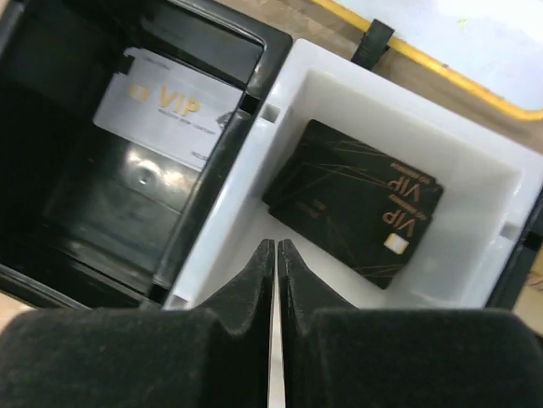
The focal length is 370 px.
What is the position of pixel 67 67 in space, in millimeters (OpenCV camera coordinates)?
(-110, -73, 198)

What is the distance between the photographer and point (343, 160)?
0.714 ft

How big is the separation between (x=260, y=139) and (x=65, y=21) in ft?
0.396

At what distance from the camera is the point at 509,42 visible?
188 mm

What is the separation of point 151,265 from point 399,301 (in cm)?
15.2

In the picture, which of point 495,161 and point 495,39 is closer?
point 495,161

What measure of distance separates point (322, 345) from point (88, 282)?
0.209m

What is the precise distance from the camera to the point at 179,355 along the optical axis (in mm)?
32

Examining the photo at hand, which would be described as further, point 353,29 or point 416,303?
point 353,29

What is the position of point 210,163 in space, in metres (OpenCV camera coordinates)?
(-0.026, -0.017, 0.156)

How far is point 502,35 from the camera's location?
0.188 m

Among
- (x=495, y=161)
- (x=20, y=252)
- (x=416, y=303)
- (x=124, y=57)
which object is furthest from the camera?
(x=124, y=57)

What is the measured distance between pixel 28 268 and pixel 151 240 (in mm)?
67

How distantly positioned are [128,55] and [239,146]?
129 mm

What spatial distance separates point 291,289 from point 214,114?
163 millimetres

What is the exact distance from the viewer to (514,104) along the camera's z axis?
0.200 metres

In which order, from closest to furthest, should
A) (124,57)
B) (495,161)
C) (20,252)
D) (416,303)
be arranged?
(495,161) → (416,303) → (20,252) → (124,57)

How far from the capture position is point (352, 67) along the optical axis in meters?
0.152

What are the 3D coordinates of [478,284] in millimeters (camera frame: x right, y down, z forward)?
(87, 34, 150)

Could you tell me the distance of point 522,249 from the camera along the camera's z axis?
0.484 ft

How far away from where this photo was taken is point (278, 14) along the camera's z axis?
226mm

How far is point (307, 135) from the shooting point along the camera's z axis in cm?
21.9
